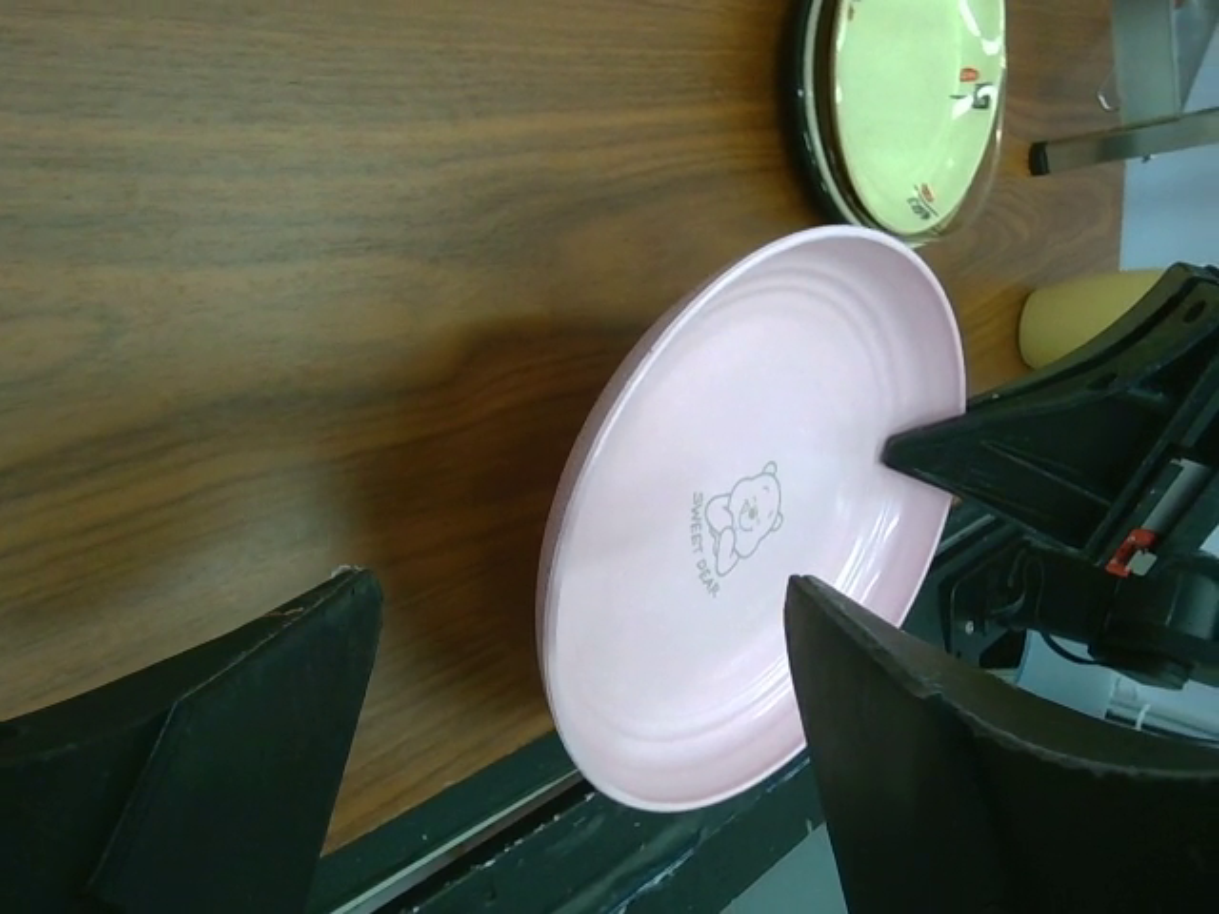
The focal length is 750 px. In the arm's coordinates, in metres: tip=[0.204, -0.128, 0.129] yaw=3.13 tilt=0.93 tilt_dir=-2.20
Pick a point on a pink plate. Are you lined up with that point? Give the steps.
Pink plate: at (726, 475)
Spot straight below the gripper: (361, 499)
Offset right in the picture ≈ 0.097 m
Offset up in the picture ≈ 0.008 m
Picture right, in the arm's axes = (cos(yaw), sin(yaw)) = (cos(3.13), sin(3.13)) = (-1.000, 0.012)
Picture up, in the arm's axes = (-sin(yaw), cos(yaw)) = (-0.012, -1.000)
Move = offset right × picture right + offset up × picture up = 0.097 × (-1.000, 0.012) + 0.008 × (-0.012, -1.000) = (-0.097, -0.007) m
Target = tip + move = (0.204, -0.128) + (-0.097, -0.007) = (0.107, -0.135) m
Length of the move = √((-0.097)² + (-0.007)²) = 0.097 m
Lined up (within 0.02 m)? 0.097 ≥ 0.02, so no
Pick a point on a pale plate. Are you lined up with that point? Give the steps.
Pale plate: at (920, 67)
Spot straight below the gripper: (361, 499)
Offset right in the picture ≈ 0.282 m
Offset up in the picture ≈ 0.196 m
Picture right, in the arm's axes = (cos(yaw), sin(yaw)) = (cos(3.13), sin(3.13)) = (-1.000, 0.012)
Picture up, in the arm's axes = (-sin(yaw), cos(yaw)) = (-0.012, -1.000)
Move = offset right × picture right + offset up × picture up = 0.282 × (-1.000, 0.012) + 0.196 × (-0.012, -1.000) = (-0.284, -0.193) m
Target = tip + move = (0.204, -0.128) + (-0.284, -0.193) = (-0.080, -0.321) m
Length of the move = √((-0.284)² + (-0.193)²) = 0.343 m
Lined up (within 0.02 m)? 0.343 ≥ 0.02, so no
